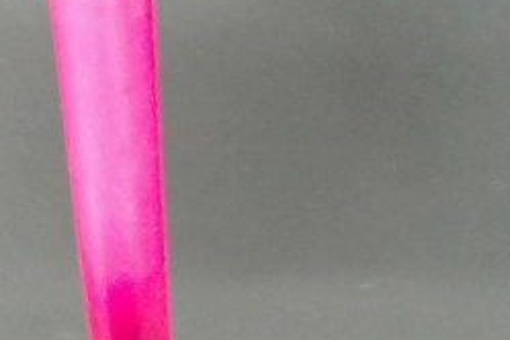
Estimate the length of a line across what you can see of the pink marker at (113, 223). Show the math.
True span ≈ 1.5 cm
Opposite edges: (76, 226), (164, 221)
Apparent span = sqrt((164 - 76)^2 + (226 - 221)^2) = 88 px
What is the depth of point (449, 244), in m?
0.386
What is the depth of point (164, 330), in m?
0.146
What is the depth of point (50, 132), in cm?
34.6
